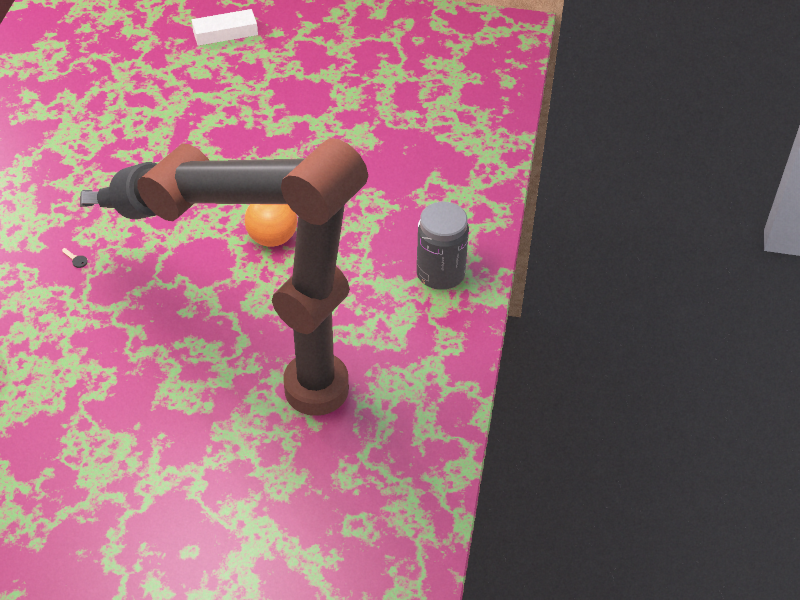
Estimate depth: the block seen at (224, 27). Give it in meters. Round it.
2.2

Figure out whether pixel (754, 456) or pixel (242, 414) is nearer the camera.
pixel (242, 414)

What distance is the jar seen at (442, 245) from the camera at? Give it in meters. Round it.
1.7

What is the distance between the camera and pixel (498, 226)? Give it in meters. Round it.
1.9

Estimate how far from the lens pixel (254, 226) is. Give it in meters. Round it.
1.8

